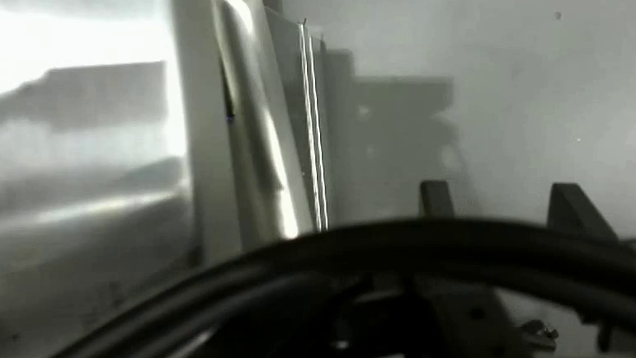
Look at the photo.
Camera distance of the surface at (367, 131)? 106.7 cm
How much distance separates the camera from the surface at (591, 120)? 100.6 cm
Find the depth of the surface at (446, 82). 103.7 cm
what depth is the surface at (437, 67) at 103.6 cm
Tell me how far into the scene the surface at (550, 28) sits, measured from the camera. 100.0 cm
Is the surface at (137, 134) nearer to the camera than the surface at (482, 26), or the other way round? the surface at (137, 134)
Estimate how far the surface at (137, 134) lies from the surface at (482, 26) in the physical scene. 97.4 cm
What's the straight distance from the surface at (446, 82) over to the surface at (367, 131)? 16.4 cm
